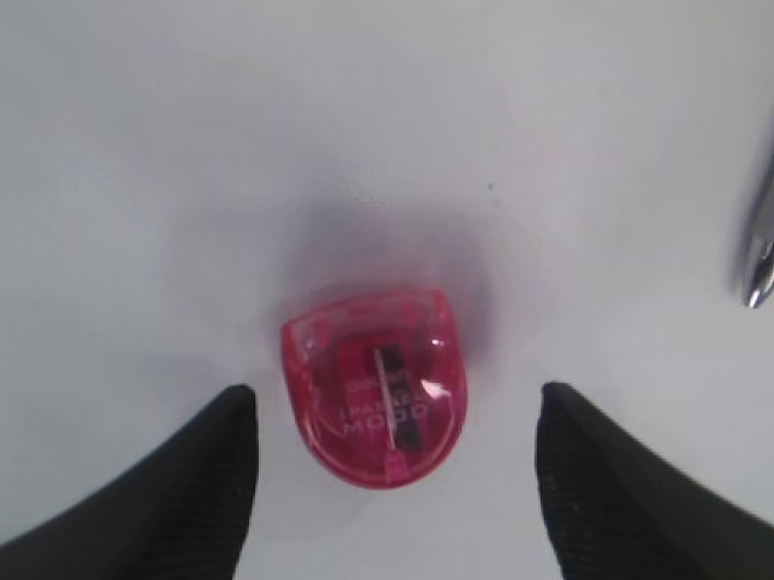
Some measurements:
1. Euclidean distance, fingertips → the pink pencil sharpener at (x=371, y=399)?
The straight-line distance between the gripper tips and the pink pencil sharpener at (x=371, y=399) is 8 mm.
